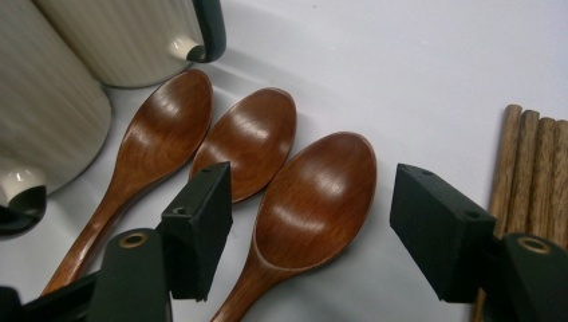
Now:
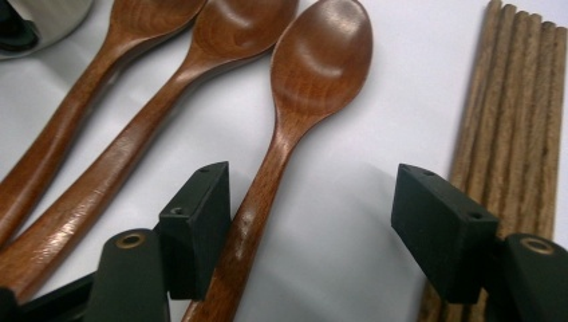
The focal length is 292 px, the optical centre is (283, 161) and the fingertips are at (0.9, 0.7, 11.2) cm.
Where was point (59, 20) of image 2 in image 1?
[73, 167]
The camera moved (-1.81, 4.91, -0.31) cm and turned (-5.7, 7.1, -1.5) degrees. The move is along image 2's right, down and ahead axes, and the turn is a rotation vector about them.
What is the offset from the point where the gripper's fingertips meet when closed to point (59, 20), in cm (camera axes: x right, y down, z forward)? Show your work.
In image 1: (73, 167)
Lens distortion: small
Without the rotation = (73, 167) rotated by (5.7, -7.1, 1.5) degrees = (12, 130)
Disparity in y = 130 - 20 = 110 px
Pixels from centre = 130 - 161 = -31 px
Depth = (focal length · move down - pixels from centre · move ahead) / disparity = (292 · 4.91 - (-31) · (-0.31)) / 110 = (1433.72 - 9.61) / 110 = 1424.11 / 110 = 12.9 cm
Right of the camera = (x - centre x) · depth / focal length = (59 - 283) · 12.9 / 292 = -9.9 cm
Down from the camera = (y - centre y) · depth / focal length = (20 - 161) · 12.9 / 292 = -6.2 cm
From the fingertips = (right, down, depth) - fingertips = (-9.9, -6.2, 12.9) - (0.9, 0.7, 11.2) = (-10.8, -6.9, 1.7) cm
Would closing now pinch that exact spot? no
